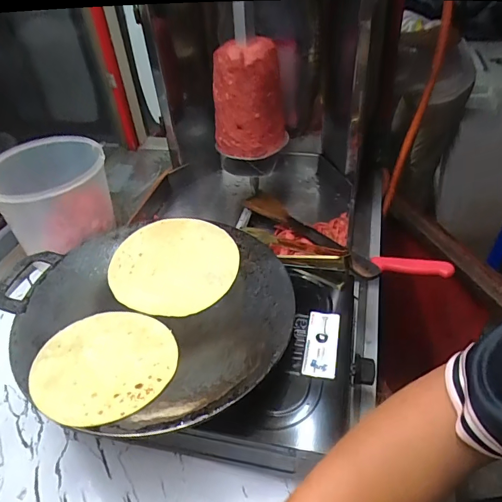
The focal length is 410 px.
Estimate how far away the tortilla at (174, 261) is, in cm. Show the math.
Edges: (108, 267), (239, 267)
True span ≈ 18.6 cm
Span in the image = 239 − 108 = 131 px
Depth = focal length × true span / span in the image = 410 × 18.6 / 131 = 58.2 cm
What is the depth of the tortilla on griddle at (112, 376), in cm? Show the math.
Edges: (30, 370), (176, 370)
True span ≈ 16.3 cm
Span in the image = 176 − 30 = 146 px
Depth = focal length × true span / span in the image = 410 × 16.3 / 146 = 45.8 cm
